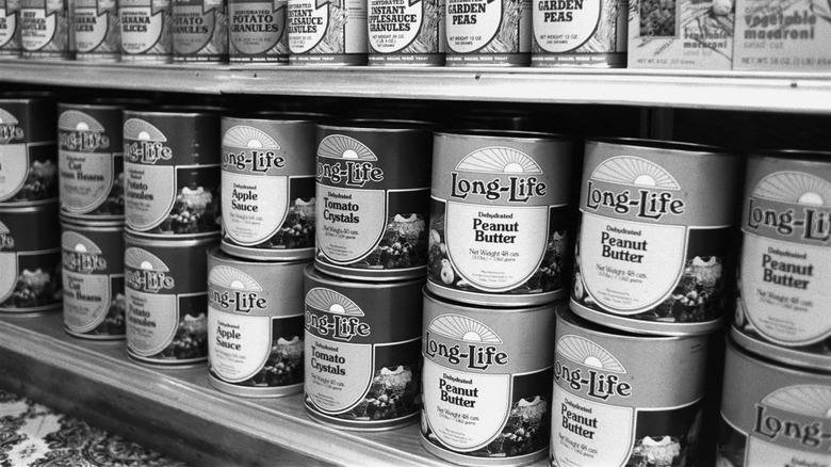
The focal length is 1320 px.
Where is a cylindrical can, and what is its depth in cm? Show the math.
Location: (654, 235)
Endpoints: (646, 331), (663, 143)
Span in the image = √((663 − 646)² + (331 − 143)²) = 189 px
Actual span ≈ 17.5 cm
Distance from the camera = focal length × actual span / span in the image = 1320 × 17.5 / 189 = 122.2 cm
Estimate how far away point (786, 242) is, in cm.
115.3
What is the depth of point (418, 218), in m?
1.420
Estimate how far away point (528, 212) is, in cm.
130.0
